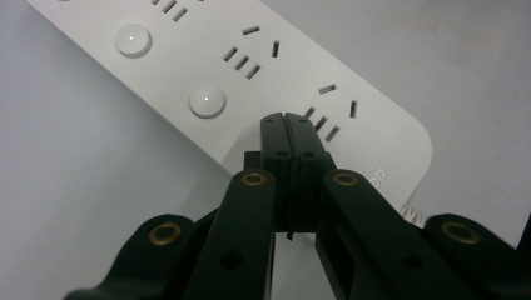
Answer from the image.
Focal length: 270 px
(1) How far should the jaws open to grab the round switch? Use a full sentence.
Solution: In reality, the round switch is 1.4 centimetres wide.
